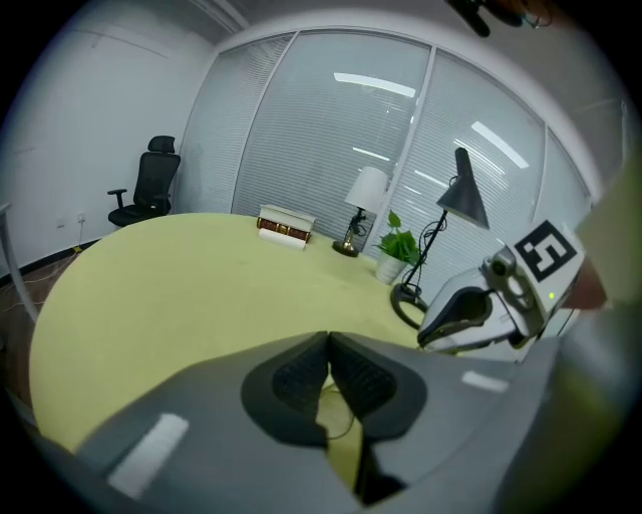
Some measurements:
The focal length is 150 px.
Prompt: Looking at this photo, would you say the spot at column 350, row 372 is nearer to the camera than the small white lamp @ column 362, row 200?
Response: Yes.

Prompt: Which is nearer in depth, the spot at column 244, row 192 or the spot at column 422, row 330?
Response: The spot at column 422, row 330.

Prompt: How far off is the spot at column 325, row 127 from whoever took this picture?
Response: 31.3 inches.

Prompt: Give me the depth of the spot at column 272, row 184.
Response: 38.6 inches.

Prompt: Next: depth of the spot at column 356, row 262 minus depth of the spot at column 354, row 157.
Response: -7.6 inches.

